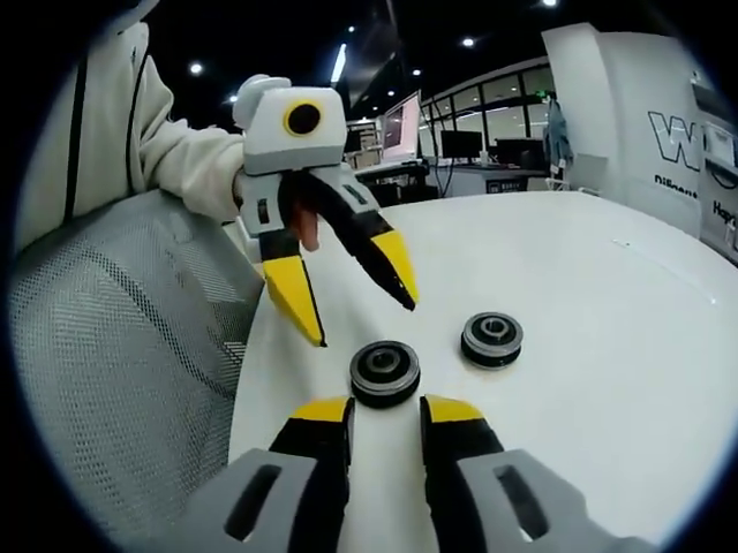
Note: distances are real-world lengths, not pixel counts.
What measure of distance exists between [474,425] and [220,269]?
296 millimetres

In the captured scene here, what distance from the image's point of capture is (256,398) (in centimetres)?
14.3

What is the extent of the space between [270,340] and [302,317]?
11.7 cm

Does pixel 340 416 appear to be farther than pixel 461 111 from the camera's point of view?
No

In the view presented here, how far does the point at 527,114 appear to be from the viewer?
248.5cm

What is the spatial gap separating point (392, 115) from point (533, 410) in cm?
99.7

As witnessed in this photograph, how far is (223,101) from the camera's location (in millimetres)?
2617

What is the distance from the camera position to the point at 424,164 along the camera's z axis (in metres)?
0.732

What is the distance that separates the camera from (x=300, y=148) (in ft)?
0.474

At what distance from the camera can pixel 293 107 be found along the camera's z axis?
0.120m

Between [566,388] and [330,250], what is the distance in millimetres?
362

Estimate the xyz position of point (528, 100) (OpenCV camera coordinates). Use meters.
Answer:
(2.173, -2.681, 2.330)

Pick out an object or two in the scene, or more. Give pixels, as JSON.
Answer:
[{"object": "grey mesh chair", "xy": [128, 347]}]

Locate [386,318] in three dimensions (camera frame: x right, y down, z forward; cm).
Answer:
(0.5, 3.1, 20.9)

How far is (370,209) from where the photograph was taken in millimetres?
159

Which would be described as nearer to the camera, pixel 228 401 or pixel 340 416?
pixel 340 416

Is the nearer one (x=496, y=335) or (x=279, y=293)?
(x=279, y=293)

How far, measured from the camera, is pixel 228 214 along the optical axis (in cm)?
20.3
